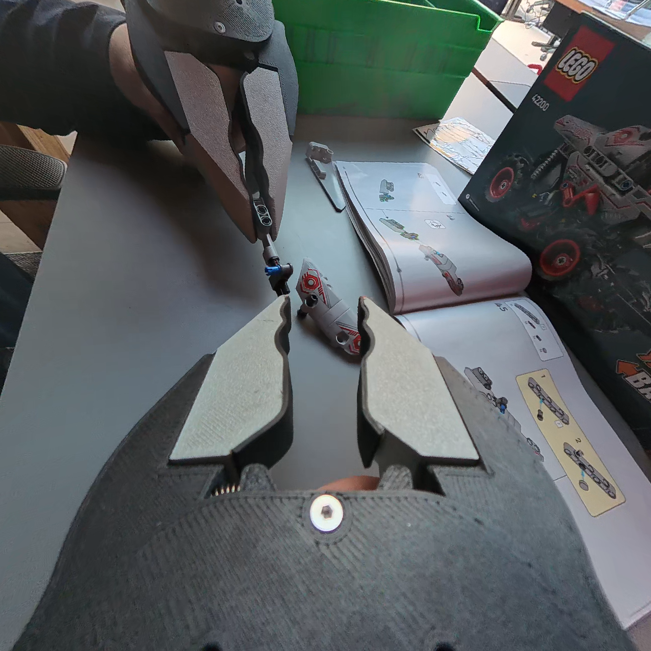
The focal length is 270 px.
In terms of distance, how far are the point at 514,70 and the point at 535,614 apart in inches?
32.51

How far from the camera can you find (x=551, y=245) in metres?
0.22

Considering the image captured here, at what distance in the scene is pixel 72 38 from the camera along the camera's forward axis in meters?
0.20

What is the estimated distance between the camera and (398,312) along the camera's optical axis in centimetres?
20.9

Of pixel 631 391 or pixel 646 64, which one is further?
pixel 631 391

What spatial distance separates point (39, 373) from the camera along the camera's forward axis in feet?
0.50

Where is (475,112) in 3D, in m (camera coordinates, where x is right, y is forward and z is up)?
(0.231, 0.420, 0.327)

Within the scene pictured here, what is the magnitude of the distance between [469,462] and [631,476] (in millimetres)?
212

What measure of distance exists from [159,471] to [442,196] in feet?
1.08

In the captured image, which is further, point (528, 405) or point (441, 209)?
point (441, 209)

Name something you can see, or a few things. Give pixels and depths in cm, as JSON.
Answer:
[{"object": "green bin", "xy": [380, 53], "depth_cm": 29.5}, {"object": "panel", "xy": [327, 310], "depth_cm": 18.3}, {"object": "lego box", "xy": [581, 176], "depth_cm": 19.1}]

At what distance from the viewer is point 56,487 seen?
129mm

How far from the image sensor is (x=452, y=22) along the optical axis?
0.935 feet

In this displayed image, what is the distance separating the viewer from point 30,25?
0.20m

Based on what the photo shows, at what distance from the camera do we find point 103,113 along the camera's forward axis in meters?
0.23

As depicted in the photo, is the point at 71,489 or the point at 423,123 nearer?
the point at 71,489

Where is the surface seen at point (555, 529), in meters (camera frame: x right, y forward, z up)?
(0.043, 0.051, -0.038)

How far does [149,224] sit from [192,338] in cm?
11.1
